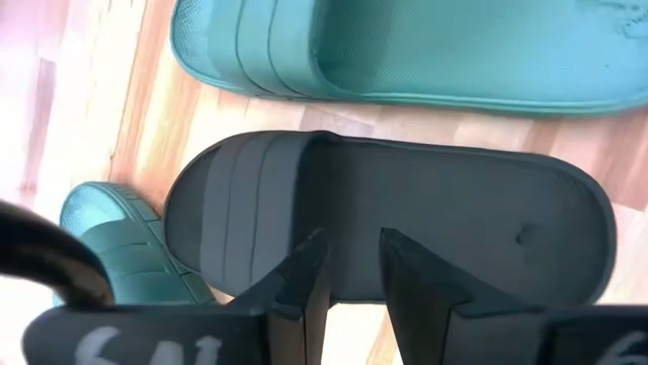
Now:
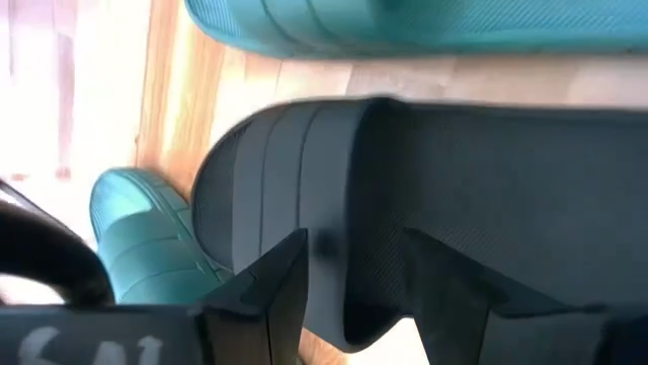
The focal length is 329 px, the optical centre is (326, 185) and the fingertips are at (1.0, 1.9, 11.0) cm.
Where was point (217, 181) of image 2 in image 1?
[189, 195]
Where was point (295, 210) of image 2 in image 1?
[254, 220]
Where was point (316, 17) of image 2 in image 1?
[277, 74]
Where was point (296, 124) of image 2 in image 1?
[258, 147]
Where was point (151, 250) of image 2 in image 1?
[121, 255]
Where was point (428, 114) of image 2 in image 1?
[355, 145]
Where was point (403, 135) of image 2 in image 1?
[337, 161]
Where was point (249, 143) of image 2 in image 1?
[220, 161]
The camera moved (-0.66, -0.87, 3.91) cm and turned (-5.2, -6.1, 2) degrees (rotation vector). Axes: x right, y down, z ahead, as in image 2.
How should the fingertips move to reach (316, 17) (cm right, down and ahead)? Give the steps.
In image 1: (277, 74)
Lens distortion: small
Corrected for the turn = (277, 74) rotated by (5.2, 6.1, -2) degrees = (307, 42)
Shift in y = 42 - 17 = 25 px
Pixels from centre = 42 - 185 = -143 px
Depth = (focal length * move down - pixels from centre * move ahead) / shift = (329 * (-0.87) - (-143) * 3.91) / 25 = (-286.23 - (-559.13)) / 25 = 272.9 / 25 = 10.9 cm
Right of the camera = (x - centre x) * depth / focal length = (316 - 326) * 10.9 / 329 = -0.3 cm
Down from the camera = (y - centre y) * depth / focal length = (17 - 185) * 10.9 / 329 = -5.6 cm
From the fingertips = (right, down, depth) - fingertips = (-0.3, -5.6, 10.9) - (1.0, 1.9, 11.0) = (-1.3, -7.5, -0.1) cm
Would the fingertips close on that exact spot? no
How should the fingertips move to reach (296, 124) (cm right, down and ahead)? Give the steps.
In image 1: (258, 147)
Lens distortion: small
Corrected for the turn = (258, 147) rotated by (5.2, 6.1, -2) degrees = (291, 119)
Shift in x = 291 - 296 = -5 px, too small to triangulate
Depth by eye: about 11.9 cm
Right of the camera = (x - centre x) * depth / focal length = (296 - 326) * 11.9 / 329 = -1.1 cm
Down from the camera = (y - centre y) * depth / focal length = (124 - 185) * 11.9 / 329 = -2.2 cm
From the fingertips = (right, down, depth) - fingertips = (-1.1, -2.2, 11.9) - (1.0, 1.9, 11.0) = (-2.1, -4.1, 0.9) cm
Would the fingertips close on that exact spot? no
